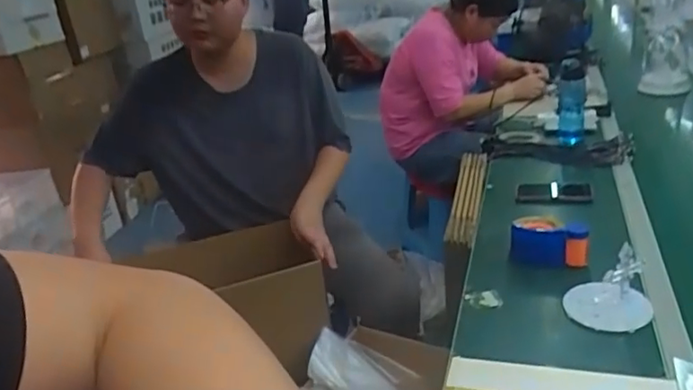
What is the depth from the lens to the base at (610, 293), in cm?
96.4
